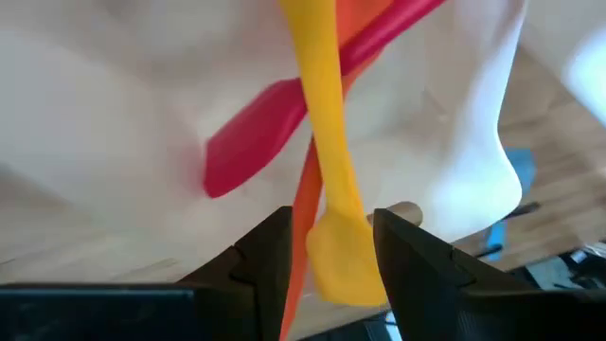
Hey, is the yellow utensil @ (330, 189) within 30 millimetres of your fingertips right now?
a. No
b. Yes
b
